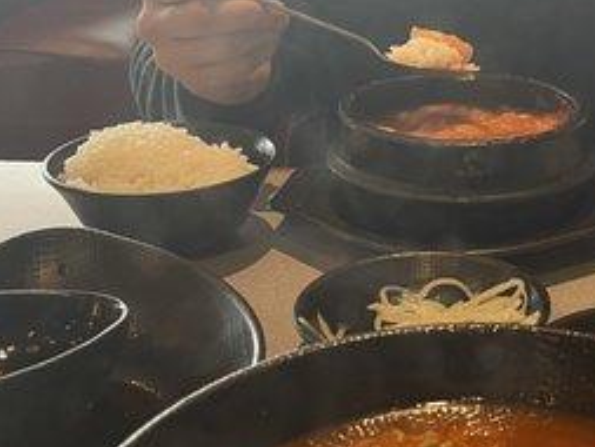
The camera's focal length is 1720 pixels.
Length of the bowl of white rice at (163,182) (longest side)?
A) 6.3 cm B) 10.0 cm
B
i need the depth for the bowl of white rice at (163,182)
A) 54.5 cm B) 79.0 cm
B
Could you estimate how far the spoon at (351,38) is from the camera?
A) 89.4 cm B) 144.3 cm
A
